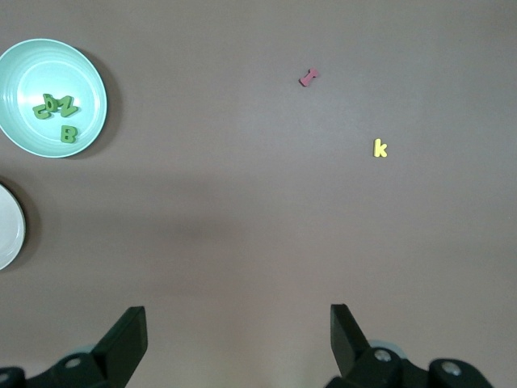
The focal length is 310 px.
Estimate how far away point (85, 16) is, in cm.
54.1
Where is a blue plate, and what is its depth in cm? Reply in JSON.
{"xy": [38, 68], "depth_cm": 54.6}
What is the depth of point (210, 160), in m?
0.584
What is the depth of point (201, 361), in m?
0.650
